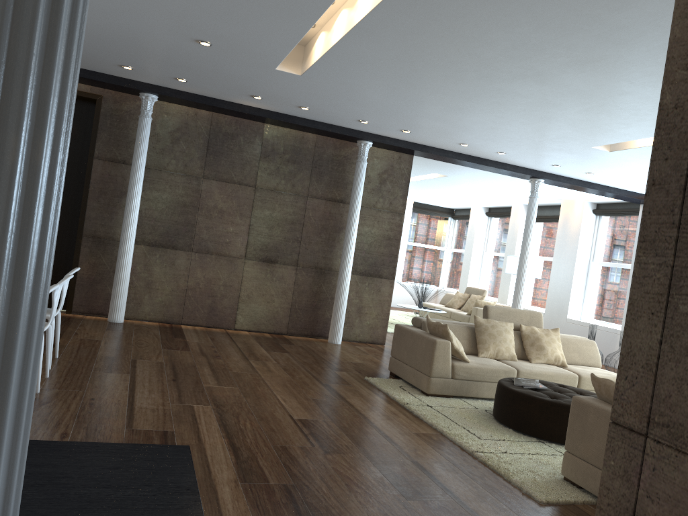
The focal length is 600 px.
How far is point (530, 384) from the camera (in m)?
5.388
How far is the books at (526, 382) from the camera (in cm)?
541.1
